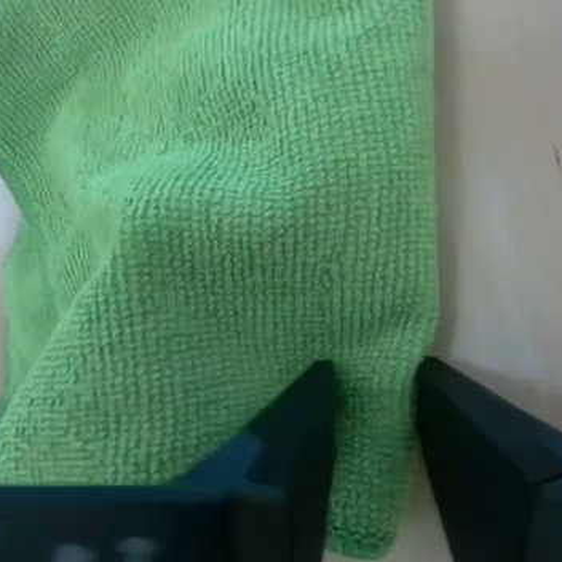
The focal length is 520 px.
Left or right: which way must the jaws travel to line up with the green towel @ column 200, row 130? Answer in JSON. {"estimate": "left"}
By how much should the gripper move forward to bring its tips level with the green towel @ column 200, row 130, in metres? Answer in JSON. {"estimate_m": 0.027}
